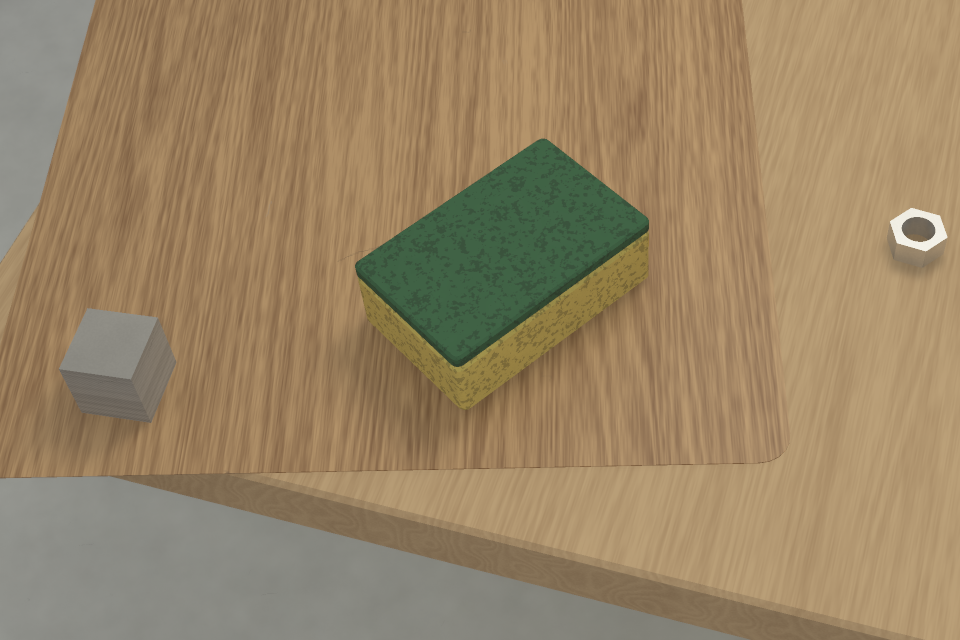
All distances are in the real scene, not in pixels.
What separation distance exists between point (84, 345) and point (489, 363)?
149 mm

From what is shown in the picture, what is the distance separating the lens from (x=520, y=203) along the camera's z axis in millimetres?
571

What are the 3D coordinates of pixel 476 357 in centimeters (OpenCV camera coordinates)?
(-0.1, 1.3, 53.8)

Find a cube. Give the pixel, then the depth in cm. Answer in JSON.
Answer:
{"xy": [118, 365], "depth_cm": 54.8}

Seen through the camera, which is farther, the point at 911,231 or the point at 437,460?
the point at 911,231

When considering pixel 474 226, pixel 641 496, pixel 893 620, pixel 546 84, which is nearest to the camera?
pixel 893 620

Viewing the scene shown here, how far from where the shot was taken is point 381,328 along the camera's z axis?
1.892ft

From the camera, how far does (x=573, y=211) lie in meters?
0.567

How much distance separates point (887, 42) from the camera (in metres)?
0.656

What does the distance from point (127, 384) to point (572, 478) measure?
0.164 metres

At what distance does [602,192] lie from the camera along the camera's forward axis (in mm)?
571

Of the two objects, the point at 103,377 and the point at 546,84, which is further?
the point at 546,84

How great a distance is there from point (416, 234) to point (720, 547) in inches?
6.32

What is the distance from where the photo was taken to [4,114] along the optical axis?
1682 mm

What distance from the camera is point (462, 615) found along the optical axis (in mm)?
1262

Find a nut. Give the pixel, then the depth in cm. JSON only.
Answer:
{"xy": [921, 227], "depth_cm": 58.6}

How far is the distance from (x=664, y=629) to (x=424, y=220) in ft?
2.457

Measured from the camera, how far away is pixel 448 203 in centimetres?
57.5

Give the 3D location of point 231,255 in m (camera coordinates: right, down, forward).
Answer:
(-0.101, -0.026, 0.613)
